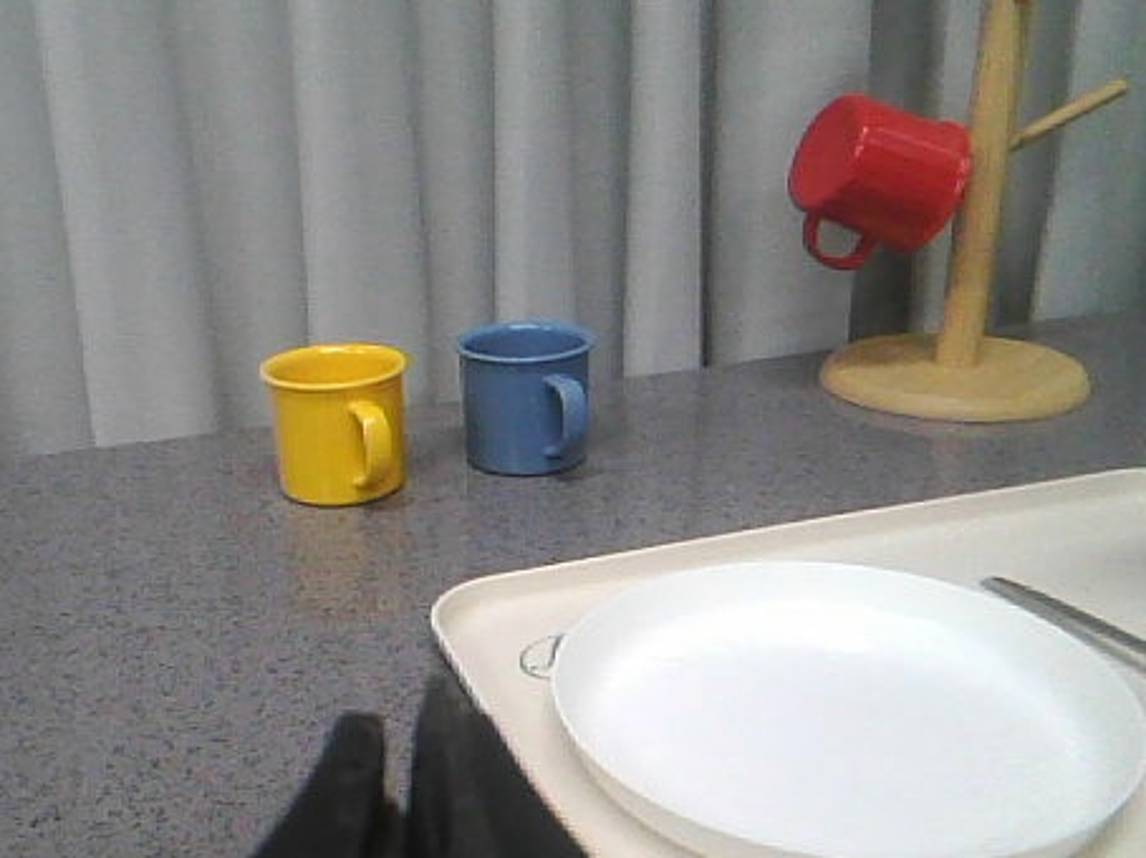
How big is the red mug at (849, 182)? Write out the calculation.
Actual size ≈ 9.1 cm
Opposite edges: (794, 166), (952, 212)
Size in pixels = √((952 - 794)² + (212 - 166)²) = 165 px
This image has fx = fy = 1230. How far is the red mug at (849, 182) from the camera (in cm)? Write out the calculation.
Distance from the camera = focal length × actual size / size in pixels = 1230 × 9.1 / 165 = 67.8 cm
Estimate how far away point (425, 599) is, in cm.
53.5
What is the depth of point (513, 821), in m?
0.09
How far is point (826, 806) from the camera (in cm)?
38.0
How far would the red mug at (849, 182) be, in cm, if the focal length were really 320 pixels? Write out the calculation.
Distance from the camera = focal length × actual size / size in pixels = 320 × 9.1 / 165 = 17.6 cm
